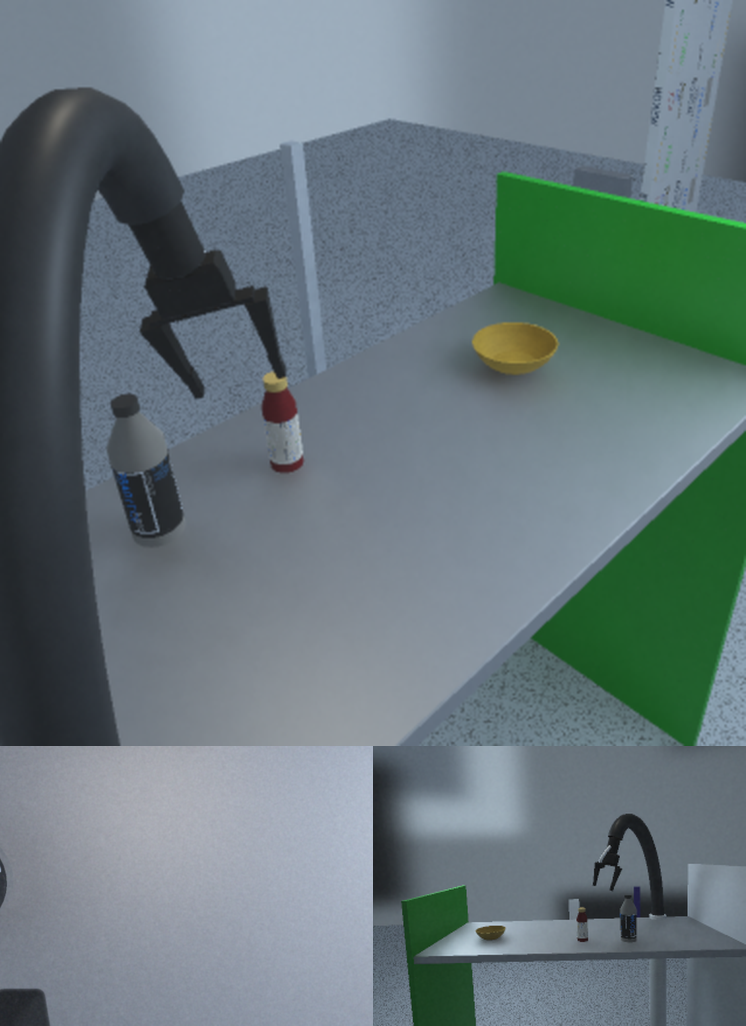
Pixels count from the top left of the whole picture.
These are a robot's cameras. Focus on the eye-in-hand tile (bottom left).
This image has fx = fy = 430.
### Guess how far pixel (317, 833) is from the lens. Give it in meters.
0.313

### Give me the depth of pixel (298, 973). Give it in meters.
0.325

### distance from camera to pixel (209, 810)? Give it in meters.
0.303

